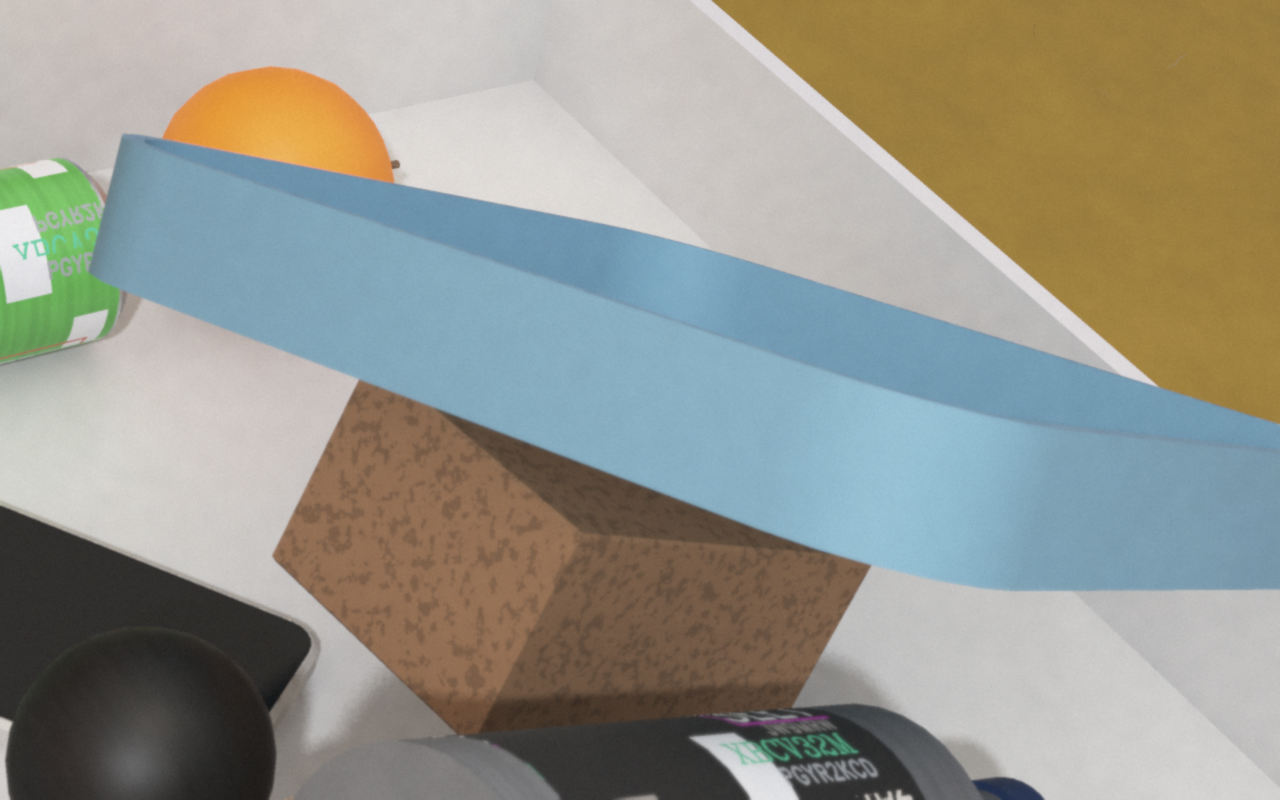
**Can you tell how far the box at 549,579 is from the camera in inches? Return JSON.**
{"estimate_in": 21.6}

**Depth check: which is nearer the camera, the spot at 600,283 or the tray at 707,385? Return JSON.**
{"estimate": "tray at 707,385"}

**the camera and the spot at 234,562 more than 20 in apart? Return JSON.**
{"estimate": true}

